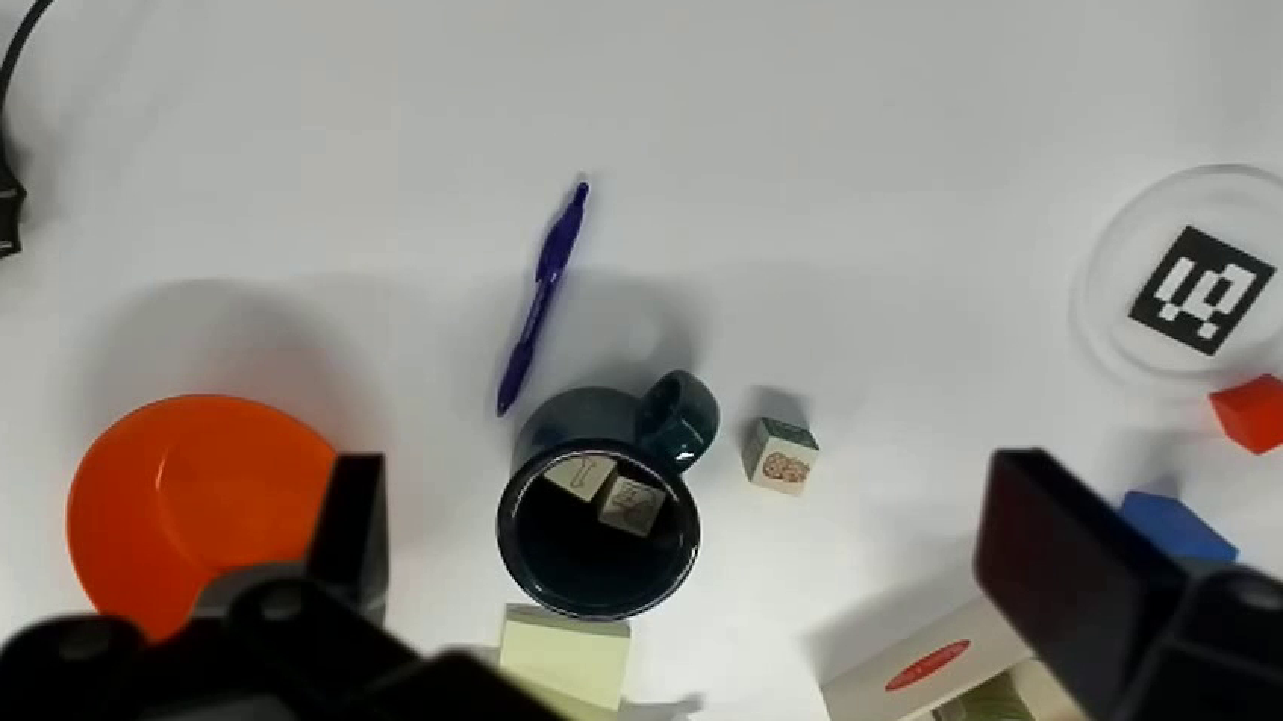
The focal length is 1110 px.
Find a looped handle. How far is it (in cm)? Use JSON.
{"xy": [680, 417], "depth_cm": 58.4}
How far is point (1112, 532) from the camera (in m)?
0.129
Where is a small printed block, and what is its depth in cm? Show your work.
Pixel: (783, 456)
Endpoints: (743, 442), (813, 467)
Span in the image = sqrt((813 - 743)^2 + (467 - 442)^2) = 74 px
Physical span: about 4.1 cm
Depth = focal length * physical span / span in the image = 1110 * 4.1 / 74 = 61.5 cm
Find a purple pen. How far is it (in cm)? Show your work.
Pixel: (544, 297)
Endpoints: (497, 414), (582, 177)
Span in the image = sqrt((582 - 497)^2 + (414 - 177)^2) = 252 px
Physical span: about 14.4 cm
Depth = focal length * physical span / span in the image = 1110 * 14.4 / 252 = 63.4 cm
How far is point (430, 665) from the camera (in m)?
0.097
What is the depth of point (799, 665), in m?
0.684
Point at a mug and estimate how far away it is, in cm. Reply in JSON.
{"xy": [599, 550], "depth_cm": 62.3}
